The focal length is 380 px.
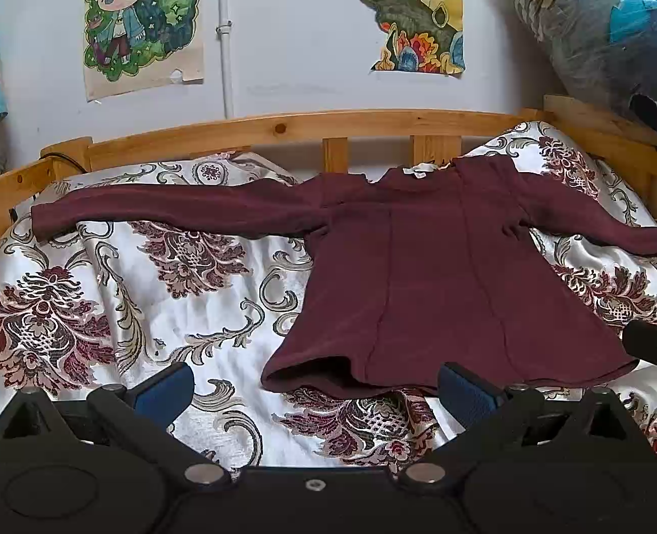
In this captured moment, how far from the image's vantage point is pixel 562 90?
32.56 inches

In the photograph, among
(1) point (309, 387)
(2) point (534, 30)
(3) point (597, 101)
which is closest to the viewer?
(1) point (309, 387)

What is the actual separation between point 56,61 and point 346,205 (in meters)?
0.695

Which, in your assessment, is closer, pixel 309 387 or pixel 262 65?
pixel 309 387

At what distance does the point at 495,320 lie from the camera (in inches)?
15.24

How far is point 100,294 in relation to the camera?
334mm

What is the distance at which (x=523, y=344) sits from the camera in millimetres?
351

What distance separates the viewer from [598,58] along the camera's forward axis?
19.99 inches

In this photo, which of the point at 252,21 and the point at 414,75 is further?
the point at 414,75

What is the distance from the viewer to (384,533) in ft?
0.148

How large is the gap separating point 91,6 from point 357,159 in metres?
0.681

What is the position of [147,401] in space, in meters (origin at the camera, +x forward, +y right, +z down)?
(0.102, -0.056, 0.042)

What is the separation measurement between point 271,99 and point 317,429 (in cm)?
65.6

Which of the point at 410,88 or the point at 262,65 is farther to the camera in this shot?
the point at 410,88

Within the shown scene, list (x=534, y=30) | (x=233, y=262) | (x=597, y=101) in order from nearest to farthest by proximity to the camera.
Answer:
1. (x=233, y=262)
2. (x=597, y=101)
3. (x=534, y=30)

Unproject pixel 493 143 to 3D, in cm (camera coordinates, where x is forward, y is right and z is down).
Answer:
(71.3, 34.7, -25.9)

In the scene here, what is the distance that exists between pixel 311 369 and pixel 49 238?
1.181 ft

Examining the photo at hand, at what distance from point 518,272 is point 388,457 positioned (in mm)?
323

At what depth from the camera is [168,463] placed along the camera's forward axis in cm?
6.0

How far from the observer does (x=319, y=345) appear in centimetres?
32.1

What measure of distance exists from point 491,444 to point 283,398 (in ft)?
0.866

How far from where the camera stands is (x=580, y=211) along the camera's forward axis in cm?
52.3

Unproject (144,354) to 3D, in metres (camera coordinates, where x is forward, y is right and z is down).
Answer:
(0.305, -0.165, 0.078)
